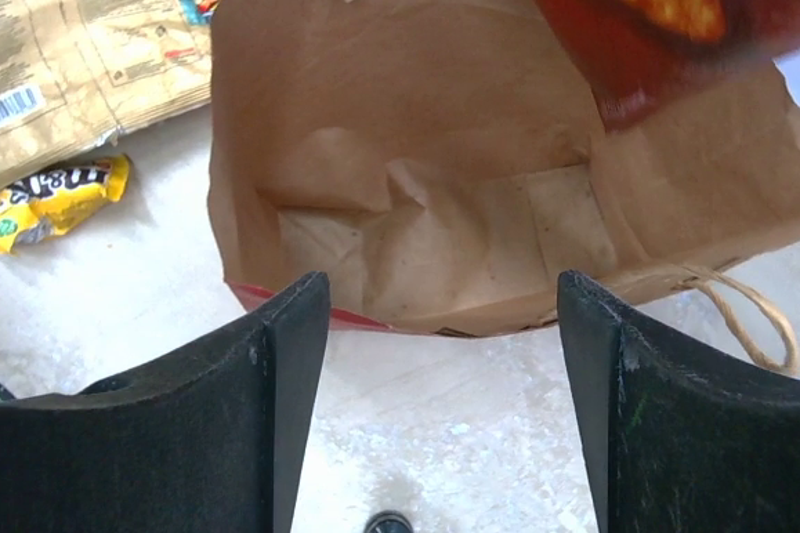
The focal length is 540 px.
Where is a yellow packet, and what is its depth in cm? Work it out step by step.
Location: (57, 194)
Opposite edges: (50, 169), (70, 229)
Span in pixels = √((70 - 50)² + (229 - 169)²) = 63 px
Physical span ≈ 5.1 cm
Depth = focal length × physical span / span in pixels = 540 × 5.1 / 63 = 43.7 cm
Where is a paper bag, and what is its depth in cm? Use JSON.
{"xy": [453, 160], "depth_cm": 48.7}
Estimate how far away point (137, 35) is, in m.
0.44
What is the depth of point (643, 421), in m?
0.09
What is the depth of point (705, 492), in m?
0.07
